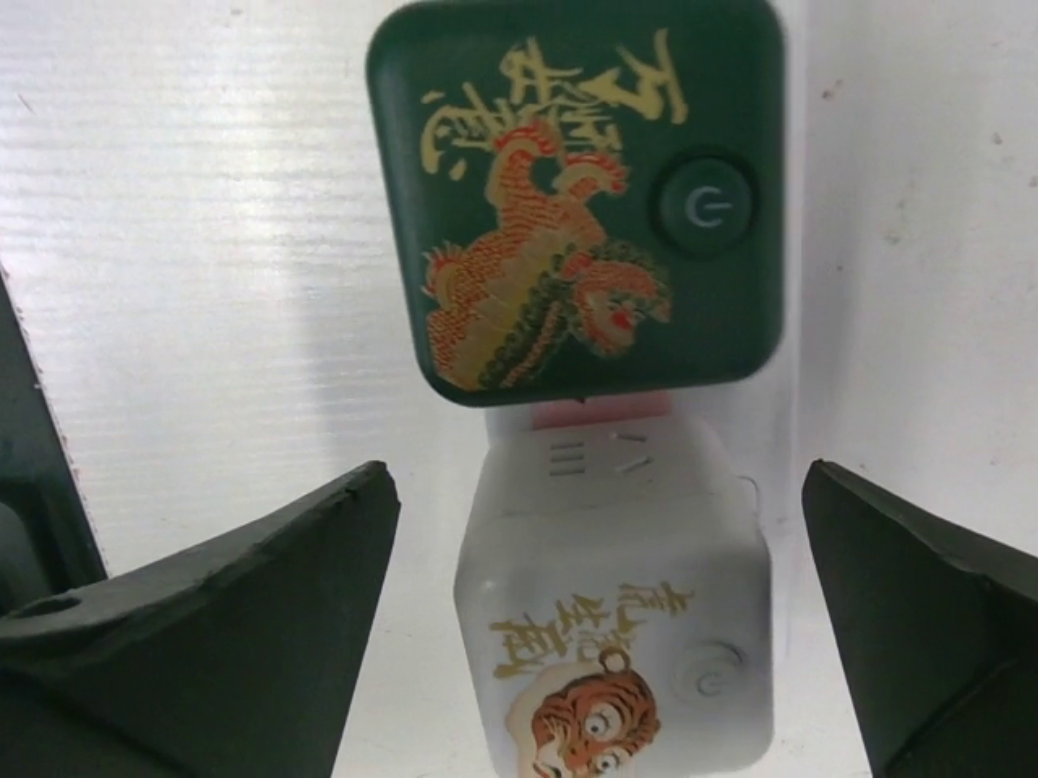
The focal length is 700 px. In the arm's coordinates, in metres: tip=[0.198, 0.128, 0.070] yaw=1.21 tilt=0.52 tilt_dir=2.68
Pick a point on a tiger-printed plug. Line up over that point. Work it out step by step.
Tiger-printed plug: pixel (613, 558)
Spot straight below the gripper: (601, 478)
Offset right in the picture ≈ 0.001 m
Offset up in the picture ≈ 0.004 m
Picture right, in the arm's axes = (cos(yaw), sin(yaw)) = (cos(1.21), sin(1.21)) = (0.353, 0.936)
Picture up, in the arm's axes = (-sin(yaw), cos(yaw)) = (-0.936, 0.353)
Move = offset right * picture right + offset up * picture up = 0.001 * (0.353, 0.936) + 0.004 * (-0.936, 0.353) = (-0.003, 0.002) m
New position = tip + move = (0.198, 0.128) + (-0.003, 0.002) = (0.195, 0.130) m
Length of the move = sqrt((-0.003)^2 + 0.002^2) = 0.004 m
Lined up before the move (within 0.02 m)? 0.004 < 0.02, so yes
